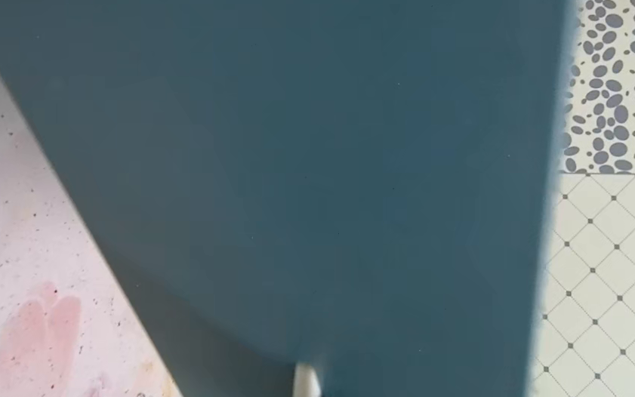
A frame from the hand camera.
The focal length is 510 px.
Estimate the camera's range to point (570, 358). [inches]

25.8 inches

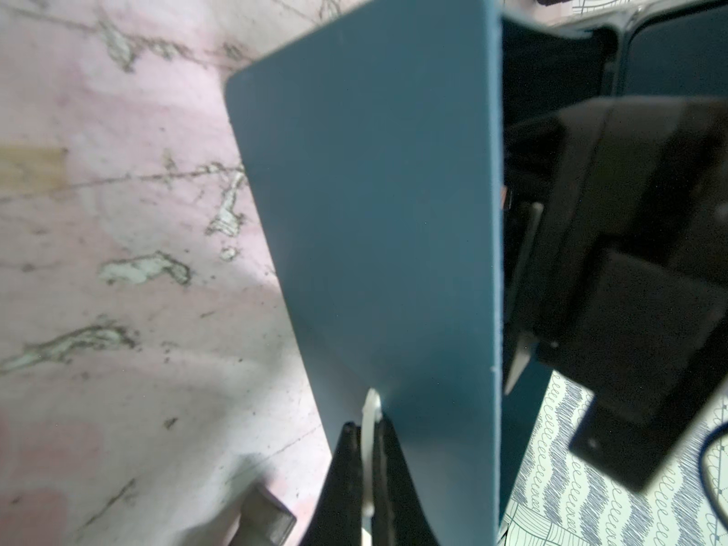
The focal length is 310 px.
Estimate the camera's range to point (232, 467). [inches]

3.8 inches

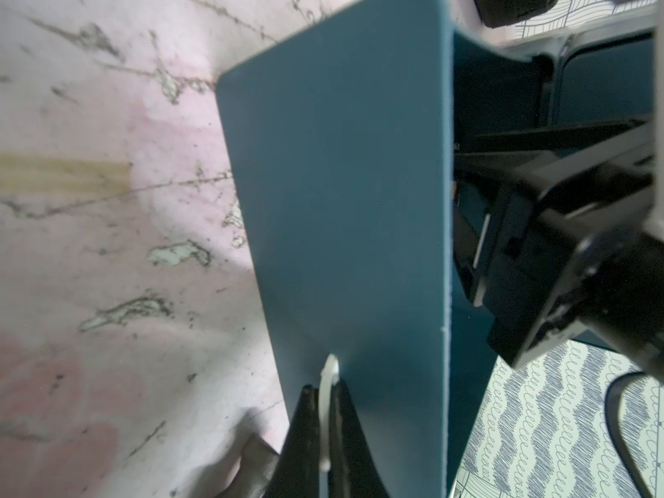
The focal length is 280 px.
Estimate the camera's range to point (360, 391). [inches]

3.4 inches

